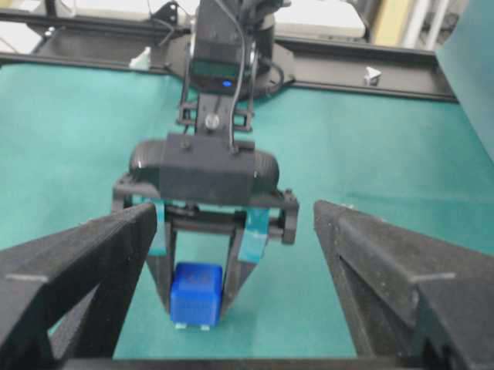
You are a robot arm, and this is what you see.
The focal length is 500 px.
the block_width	3.6 centimeters
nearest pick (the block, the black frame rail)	The block
